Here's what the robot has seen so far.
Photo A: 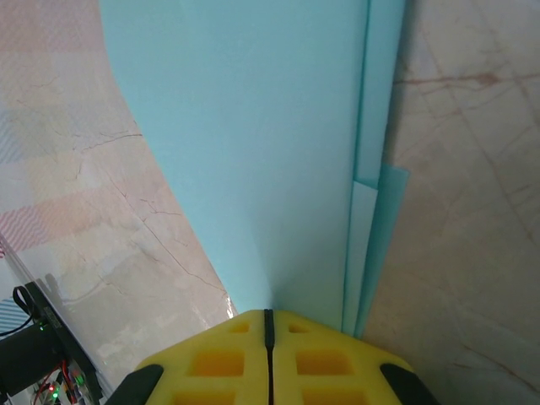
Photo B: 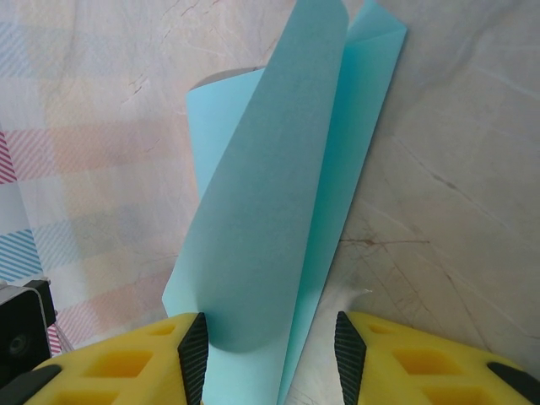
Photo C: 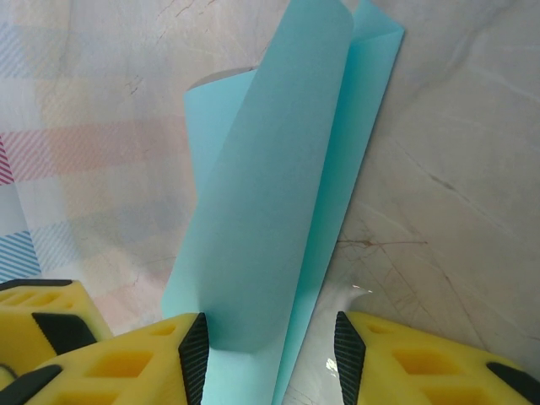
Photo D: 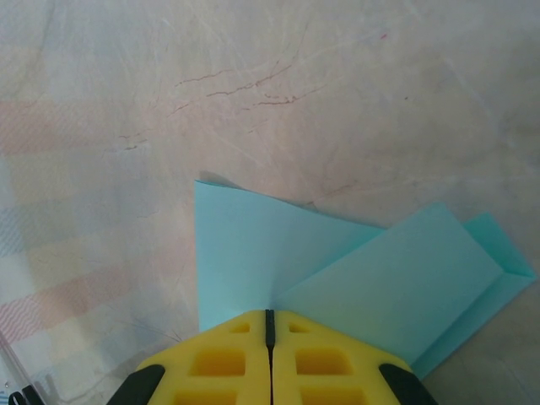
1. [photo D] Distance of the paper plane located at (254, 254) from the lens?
93 millimetres
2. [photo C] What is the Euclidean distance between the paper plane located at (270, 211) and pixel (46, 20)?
231 millimetres
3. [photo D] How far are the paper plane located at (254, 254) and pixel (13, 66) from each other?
199 millimetres
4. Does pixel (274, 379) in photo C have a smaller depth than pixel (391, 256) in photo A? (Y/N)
N
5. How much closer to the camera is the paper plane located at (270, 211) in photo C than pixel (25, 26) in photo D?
82 millimetres
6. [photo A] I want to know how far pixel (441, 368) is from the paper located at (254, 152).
58 millimetres
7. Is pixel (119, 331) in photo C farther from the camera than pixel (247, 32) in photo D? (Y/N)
Y
